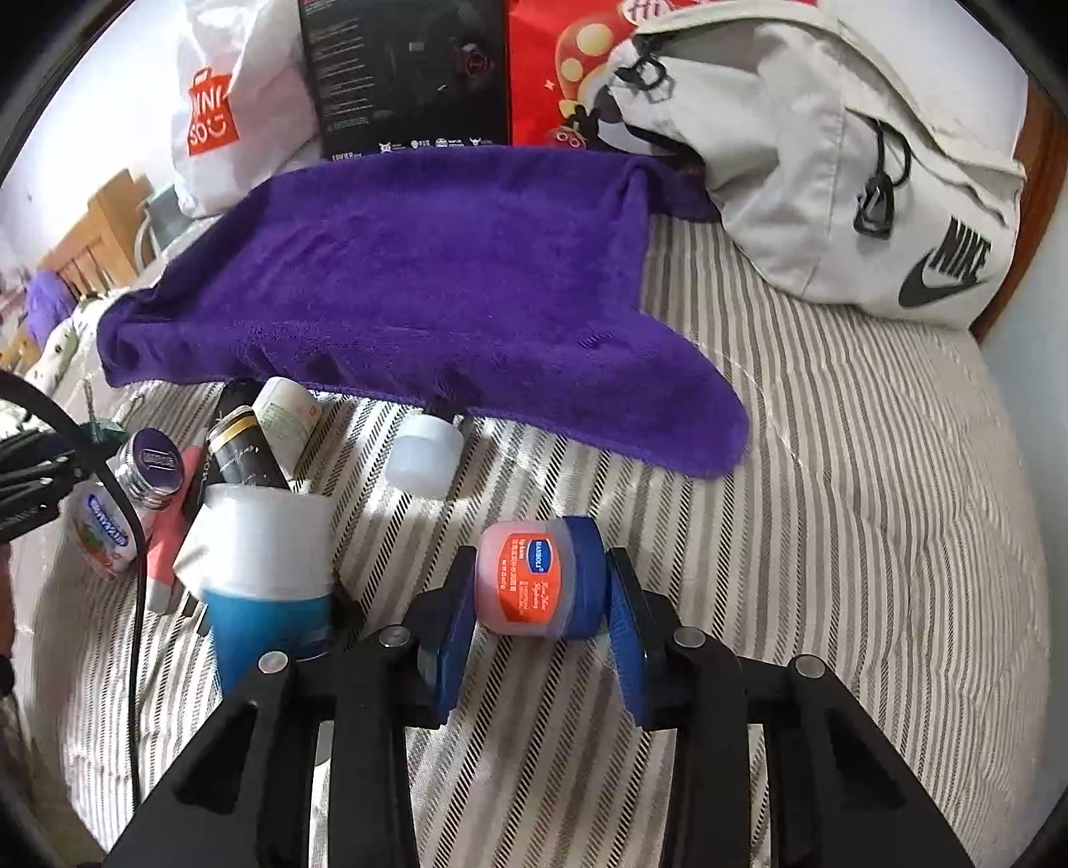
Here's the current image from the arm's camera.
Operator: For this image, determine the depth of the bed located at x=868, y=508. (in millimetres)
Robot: 134mm
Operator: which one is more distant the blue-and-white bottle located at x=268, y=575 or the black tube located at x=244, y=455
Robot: The black tube
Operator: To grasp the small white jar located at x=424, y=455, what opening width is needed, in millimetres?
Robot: 23mm
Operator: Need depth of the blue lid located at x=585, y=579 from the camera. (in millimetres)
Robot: 103mm
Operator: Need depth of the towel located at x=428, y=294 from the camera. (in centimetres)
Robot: 18.9cm
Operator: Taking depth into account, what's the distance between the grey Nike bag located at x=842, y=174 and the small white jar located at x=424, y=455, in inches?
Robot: 9.1in
